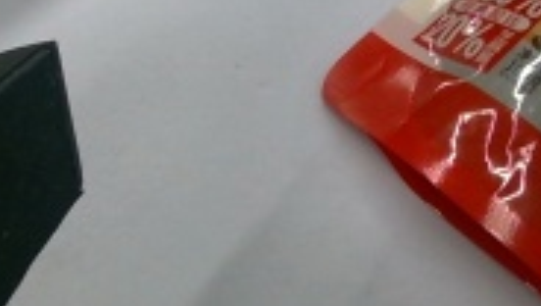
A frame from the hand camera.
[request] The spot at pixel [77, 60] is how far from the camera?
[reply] 16.9 centimeters.
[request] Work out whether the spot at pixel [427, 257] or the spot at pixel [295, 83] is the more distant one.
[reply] The spot at pixel [295, 83].
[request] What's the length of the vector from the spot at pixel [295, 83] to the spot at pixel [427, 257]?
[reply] 5.2 centimeters.
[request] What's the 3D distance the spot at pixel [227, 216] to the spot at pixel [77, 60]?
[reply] 6.0 centimeters.
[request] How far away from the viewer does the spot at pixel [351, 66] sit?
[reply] 14.5 centimeters.
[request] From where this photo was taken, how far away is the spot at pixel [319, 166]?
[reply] 14.6 centimeters.
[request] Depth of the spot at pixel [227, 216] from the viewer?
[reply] 14.5 centimeters.
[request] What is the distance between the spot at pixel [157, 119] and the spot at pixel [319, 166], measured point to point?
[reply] 4.1 centimeters.
